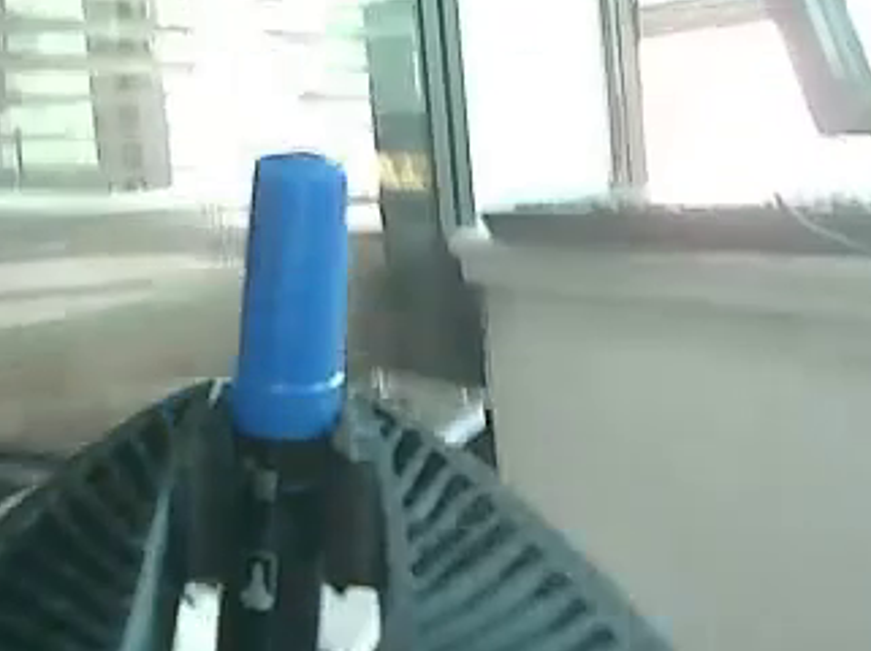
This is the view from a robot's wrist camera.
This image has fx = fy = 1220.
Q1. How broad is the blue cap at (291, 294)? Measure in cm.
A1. 1.0 cm.

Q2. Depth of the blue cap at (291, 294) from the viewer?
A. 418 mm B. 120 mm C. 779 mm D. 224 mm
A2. B. 120 mm

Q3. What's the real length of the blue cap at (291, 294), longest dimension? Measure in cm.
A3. 2.8 cm.

